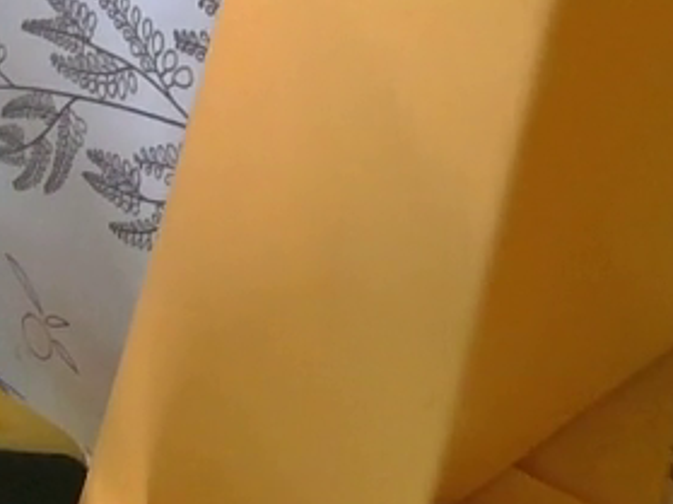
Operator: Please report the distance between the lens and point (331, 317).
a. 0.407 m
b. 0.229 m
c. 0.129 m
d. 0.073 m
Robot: d. 0.073 m
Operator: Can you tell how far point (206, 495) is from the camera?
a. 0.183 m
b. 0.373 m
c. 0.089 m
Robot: c. 0.089 m
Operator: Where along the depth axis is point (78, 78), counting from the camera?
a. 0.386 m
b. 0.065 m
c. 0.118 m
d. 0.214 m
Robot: c. 0.118 m
